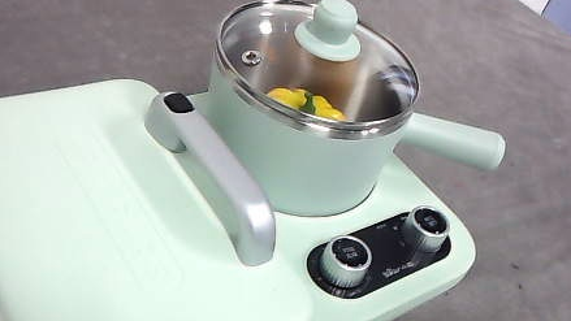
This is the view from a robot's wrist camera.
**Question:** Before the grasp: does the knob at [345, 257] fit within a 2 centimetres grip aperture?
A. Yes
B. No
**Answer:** B.

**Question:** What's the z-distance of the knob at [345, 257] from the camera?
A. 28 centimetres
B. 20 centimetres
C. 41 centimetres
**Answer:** C.

